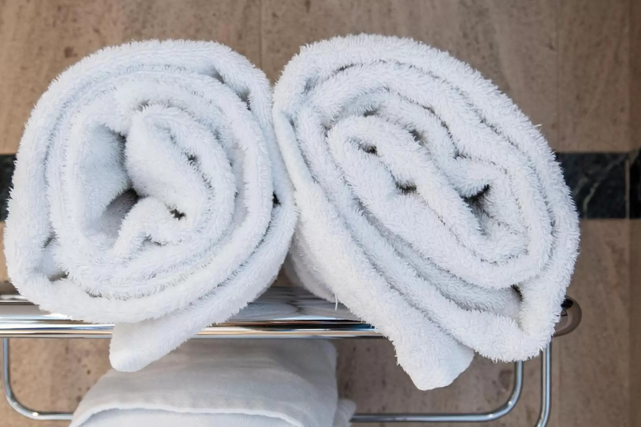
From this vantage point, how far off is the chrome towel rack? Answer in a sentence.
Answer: I'd say 66.8 cm.
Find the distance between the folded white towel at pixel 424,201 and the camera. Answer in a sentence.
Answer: It's about 62.2 cm away.
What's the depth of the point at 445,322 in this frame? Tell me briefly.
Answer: 62.1 cm from the camera.
